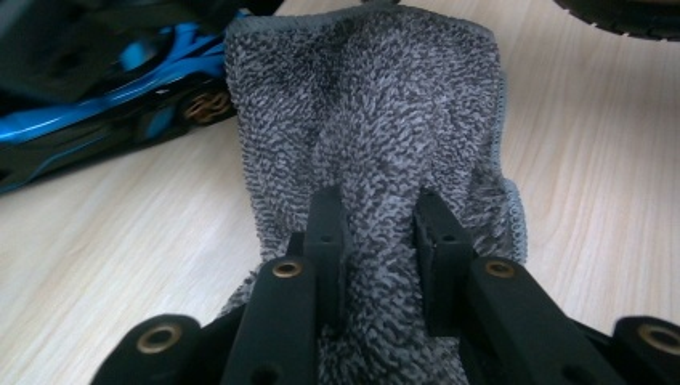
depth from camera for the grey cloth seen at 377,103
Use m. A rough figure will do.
0.10 m

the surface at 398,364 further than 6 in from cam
no

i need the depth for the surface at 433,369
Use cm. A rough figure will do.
7 cm

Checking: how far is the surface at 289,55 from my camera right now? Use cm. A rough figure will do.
11 cm

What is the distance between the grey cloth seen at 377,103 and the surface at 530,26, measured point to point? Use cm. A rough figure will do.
16 cm

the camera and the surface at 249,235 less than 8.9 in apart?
yes

